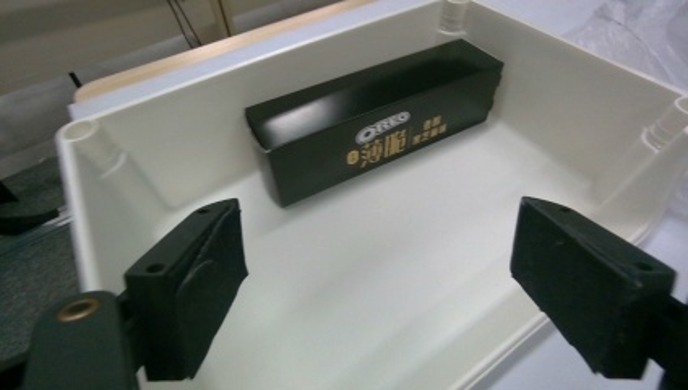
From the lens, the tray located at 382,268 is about 0.22m away.
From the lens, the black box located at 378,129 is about 0.24m away.
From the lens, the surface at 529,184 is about 0.25m away.
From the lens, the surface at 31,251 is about 1.04m away.
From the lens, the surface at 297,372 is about 0.18m away.
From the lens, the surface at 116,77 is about 0.42m away.
